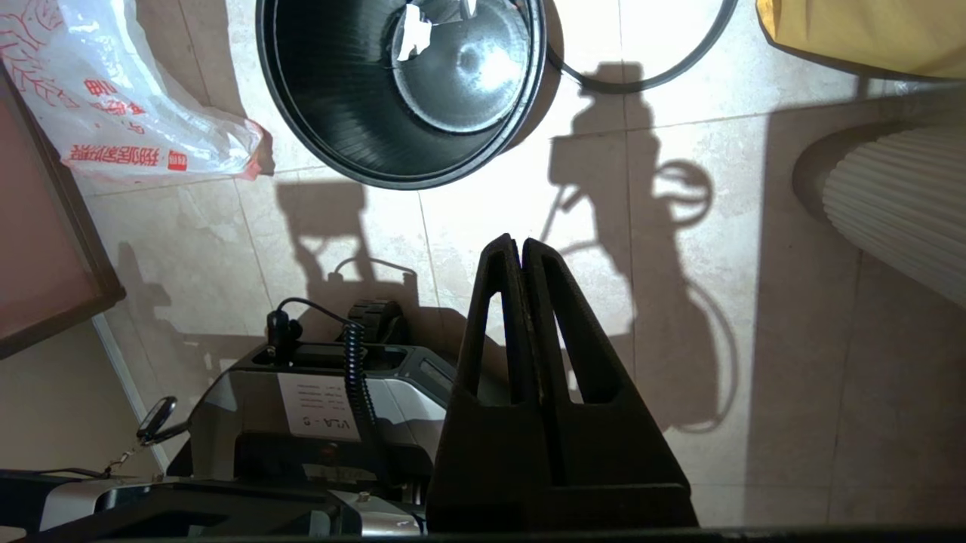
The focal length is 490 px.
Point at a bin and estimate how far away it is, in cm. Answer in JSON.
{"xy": [399, 83], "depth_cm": 67.6}
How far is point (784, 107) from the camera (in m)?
0.627
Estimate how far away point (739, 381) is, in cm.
77.1
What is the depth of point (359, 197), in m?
0.767
